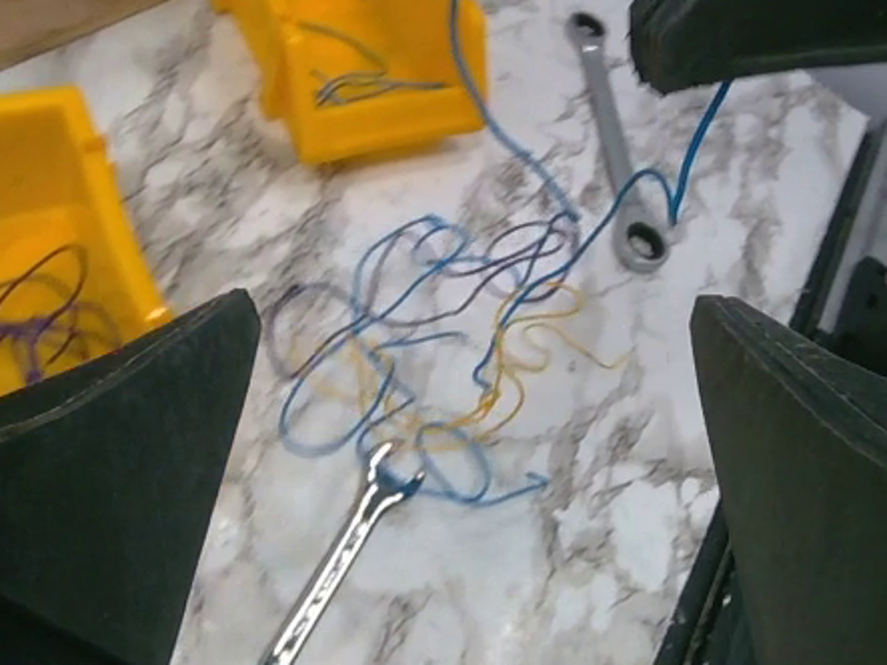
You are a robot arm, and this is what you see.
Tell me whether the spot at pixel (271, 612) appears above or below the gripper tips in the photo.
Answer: In the photo, the spot at pixel (271, 612) is below the gripper tips.
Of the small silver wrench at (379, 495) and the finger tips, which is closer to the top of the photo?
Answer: The finger tips are closer to the top edge than the small silver wrench at (379, 495).
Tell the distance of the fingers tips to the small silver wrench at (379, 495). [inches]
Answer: 9.6 in in a straight line.
